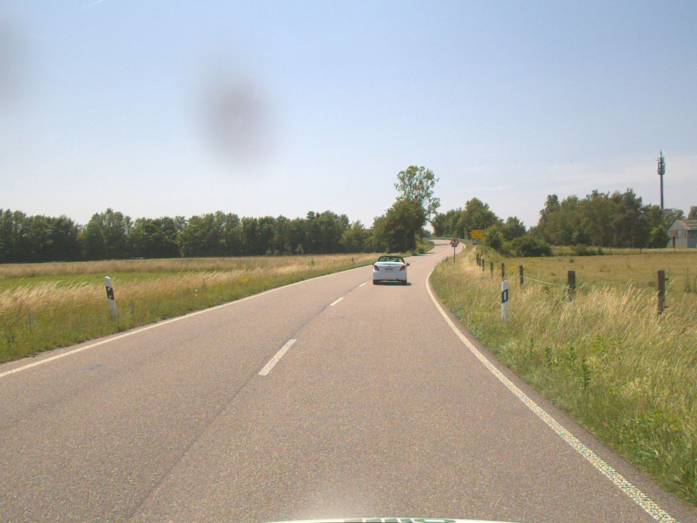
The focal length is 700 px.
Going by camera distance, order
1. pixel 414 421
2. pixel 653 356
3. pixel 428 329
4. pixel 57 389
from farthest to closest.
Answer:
pixel 428 329, pixel 653 356, pixel 57 389, pixel 414 421

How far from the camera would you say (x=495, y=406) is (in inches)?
290

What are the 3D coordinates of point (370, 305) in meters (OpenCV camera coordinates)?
(0.65, 1.25, 21.09)

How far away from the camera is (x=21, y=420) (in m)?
6.59

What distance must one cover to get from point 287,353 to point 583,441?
592 centimetres

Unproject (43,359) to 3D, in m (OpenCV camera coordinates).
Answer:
(-4.45, 1.36, 10.36)

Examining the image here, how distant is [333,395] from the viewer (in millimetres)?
7861

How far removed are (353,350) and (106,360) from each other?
3792 mm

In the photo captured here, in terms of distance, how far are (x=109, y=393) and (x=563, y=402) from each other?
16.4ft

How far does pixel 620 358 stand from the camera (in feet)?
31.4

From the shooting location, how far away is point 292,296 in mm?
25308

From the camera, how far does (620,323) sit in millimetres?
11801

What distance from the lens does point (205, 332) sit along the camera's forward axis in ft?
45.7

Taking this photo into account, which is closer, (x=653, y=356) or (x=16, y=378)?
(x=16, y=378)

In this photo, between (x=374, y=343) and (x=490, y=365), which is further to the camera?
(x=374, y=343)

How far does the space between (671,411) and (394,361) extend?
5150 mm

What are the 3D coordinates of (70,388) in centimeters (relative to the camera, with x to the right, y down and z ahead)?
(-321, 140, 820)

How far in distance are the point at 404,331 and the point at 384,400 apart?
669cm

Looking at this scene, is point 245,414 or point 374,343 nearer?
point 245,414

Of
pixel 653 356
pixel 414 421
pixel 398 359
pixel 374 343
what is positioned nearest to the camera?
pixel 414 421

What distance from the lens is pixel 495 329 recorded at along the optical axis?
12699 mm

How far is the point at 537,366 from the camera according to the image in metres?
9.30

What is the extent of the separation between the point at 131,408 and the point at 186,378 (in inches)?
67.9
